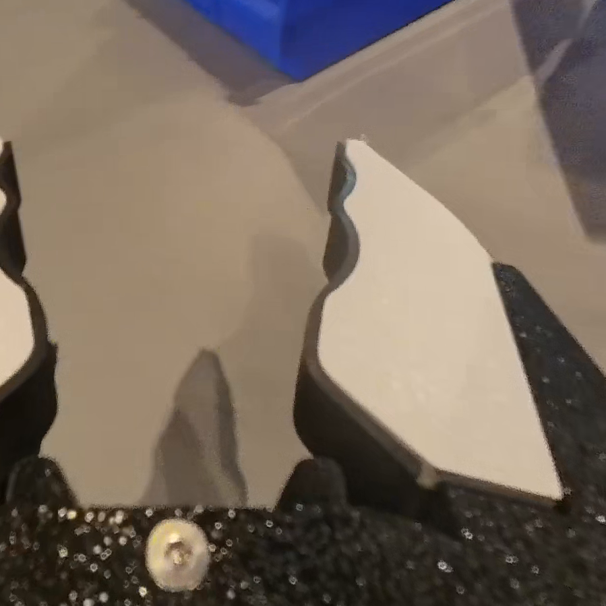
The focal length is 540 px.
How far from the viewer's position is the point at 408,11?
0.33m

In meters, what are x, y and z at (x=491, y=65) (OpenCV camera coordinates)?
(0.107, -0.140, 0.322)

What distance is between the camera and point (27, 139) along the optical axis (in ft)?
0.98

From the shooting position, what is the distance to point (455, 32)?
338 mm

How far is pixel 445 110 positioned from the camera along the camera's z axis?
0.998ft

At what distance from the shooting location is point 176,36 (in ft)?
1.15

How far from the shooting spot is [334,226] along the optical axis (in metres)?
0.10

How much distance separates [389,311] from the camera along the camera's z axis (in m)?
0.09

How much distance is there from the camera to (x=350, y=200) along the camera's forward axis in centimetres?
10.6

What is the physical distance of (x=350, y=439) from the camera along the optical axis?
77mm
